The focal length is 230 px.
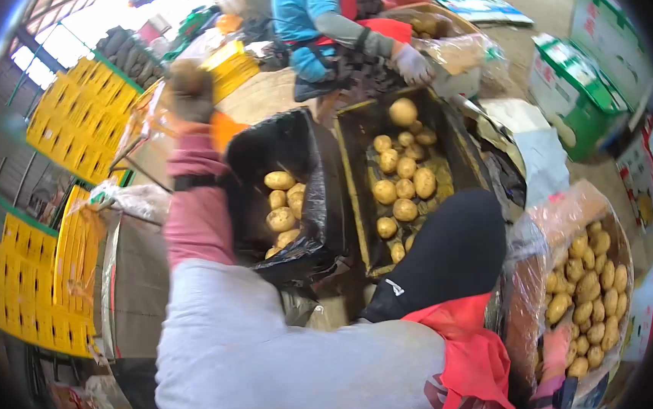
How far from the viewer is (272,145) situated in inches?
30.41

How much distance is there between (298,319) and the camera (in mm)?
756

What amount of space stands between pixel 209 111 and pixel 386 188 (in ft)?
2.02

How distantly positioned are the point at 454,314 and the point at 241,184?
0.71m

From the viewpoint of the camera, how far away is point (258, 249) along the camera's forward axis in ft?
2.58

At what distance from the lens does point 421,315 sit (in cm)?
35.0

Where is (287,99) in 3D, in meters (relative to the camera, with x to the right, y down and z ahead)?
(-0.264, -0.710, 1.461)

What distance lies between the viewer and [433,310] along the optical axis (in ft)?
1.13

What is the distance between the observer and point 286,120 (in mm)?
710

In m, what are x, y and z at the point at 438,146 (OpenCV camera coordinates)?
(0.455, -0.235, 0.853)

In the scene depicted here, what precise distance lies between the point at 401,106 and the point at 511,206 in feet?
1.76

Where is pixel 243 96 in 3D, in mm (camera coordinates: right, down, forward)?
(-633, -827, 1575)

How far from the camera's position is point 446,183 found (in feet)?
2.63

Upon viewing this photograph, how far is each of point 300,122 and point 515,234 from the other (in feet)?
2.37

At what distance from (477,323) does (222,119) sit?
1.11 m

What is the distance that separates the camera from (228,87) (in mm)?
1646

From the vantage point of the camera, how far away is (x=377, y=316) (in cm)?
40.5
